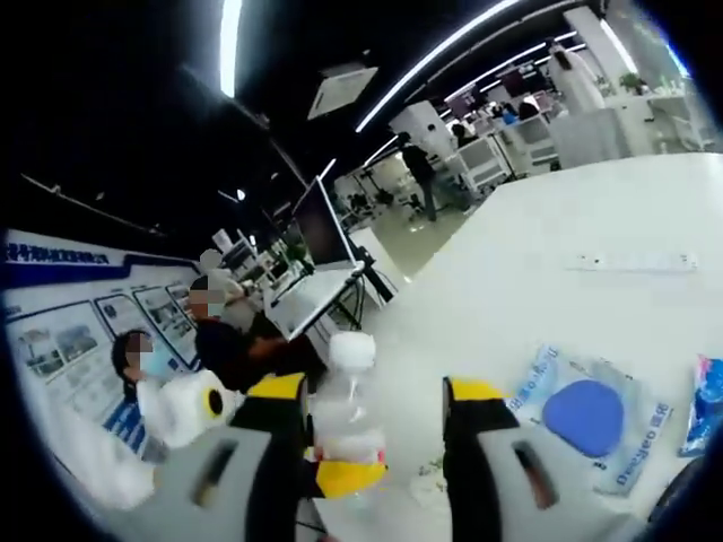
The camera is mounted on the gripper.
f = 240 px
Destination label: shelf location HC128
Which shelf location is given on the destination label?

HC128

What's the camera's distance to pixel 307,326?

About 518 millimeters.

Range to pixel 551,350?

221 millimeters or so.

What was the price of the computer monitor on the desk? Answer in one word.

Unknown

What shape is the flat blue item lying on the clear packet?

A rounded triangle

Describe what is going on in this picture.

A two-jawed gripper is held over a white tabletop in a busy indoor office, with a clear bottle near its left jaw and some packets to the right. People are sitting on the left near a wall of display panels, and more people and desks can be seen in the background. Long strip lights hang from a dark ceiling.

